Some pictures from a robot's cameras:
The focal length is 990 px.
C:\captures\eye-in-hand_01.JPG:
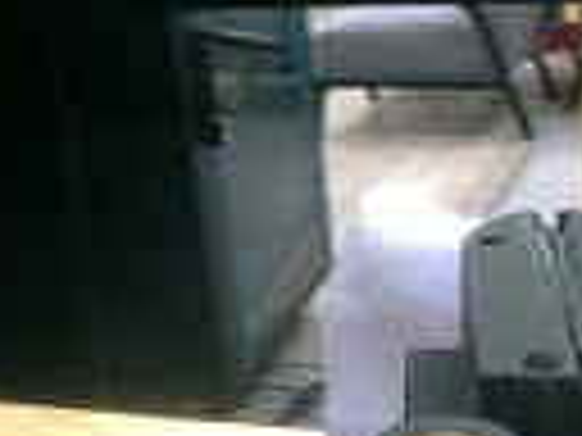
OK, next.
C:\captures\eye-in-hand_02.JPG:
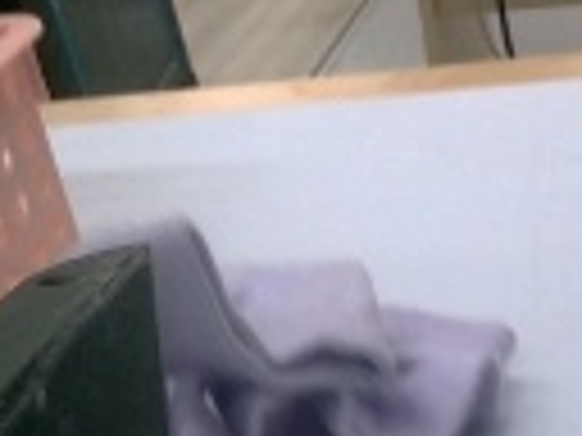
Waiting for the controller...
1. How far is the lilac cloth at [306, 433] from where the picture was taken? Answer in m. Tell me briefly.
That's 0.20 m.
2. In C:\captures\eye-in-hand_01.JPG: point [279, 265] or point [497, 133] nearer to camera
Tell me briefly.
I'd say point [279, 265].
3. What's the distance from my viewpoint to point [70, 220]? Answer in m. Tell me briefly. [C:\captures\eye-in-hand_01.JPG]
Estimated at 1.48 m.
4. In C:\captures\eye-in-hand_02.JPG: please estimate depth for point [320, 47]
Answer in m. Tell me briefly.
Roughly 2.61 m.
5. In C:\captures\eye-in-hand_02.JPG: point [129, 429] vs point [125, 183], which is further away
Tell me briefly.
The farther one is point [125, 183].
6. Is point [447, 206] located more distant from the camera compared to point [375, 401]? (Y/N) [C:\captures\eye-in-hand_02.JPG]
Y
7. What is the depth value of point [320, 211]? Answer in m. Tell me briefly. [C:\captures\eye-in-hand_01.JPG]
Point [320, 211] sits about 2.25 m away.
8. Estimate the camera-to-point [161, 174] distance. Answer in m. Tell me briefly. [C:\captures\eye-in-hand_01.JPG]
Somewhere near 1.55 m.
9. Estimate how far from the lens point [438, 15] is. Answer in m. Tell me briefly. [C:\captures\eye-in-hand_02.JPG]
Looks like 1.59 m.
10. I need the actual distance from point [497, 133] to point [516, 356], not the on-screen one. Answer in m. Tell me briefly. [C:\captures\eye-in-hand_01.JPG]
Best guess: 3.46 m.
